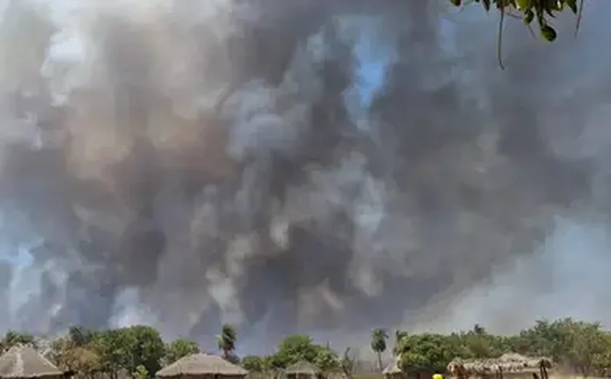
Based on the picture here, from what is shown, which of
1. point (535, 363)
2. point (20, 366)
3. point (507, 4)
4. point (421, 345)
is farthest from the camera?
point (421, 345)

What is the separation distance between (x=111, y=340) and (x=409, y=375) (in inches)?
1305

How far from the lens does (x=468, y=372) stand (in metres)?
40.5

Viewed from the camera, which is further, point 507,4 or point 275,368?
point 275,368

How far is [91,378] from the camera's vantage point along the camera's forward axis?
50.7 m

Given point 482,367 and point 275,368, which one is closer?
point 482,367

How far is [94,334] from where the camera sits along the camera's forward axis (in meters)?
76.2

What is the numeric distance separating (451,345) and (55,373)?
1890 inches

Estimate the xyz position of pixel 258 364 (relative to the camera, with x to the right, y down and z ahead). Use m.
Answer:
(-5.31, 19.70, 74.12)

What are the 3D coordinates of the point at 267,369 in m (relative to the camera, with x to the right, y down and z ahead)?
(-3.89, 18.35, 66.81)

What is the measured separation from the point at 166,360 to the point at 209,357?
36390mm

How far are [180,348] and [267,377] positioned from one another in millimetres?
22711

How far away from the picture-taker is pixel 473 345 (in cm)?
7306

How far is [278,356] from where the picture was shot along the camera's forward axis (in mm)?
77250

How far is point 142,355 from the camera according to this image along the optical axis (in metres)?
74.1

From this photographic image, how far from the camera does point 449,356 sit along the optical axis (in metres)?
66.6

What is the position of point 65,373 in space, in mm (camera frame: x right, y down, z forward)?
(-11976, 9149, 32656)

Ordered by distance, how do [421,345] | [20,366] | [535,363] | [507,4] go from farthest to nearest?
[421,345] → [535,363] → [20,366] → [507,4]

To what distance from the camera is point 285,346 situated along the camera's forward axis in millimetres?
79688

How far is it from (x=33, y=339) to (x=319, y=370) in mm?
32125

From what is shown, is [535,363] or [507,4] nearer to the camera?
[507,4]

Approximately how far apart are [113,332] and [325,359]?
81.2 ft

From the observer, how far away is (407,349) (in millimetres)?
67938
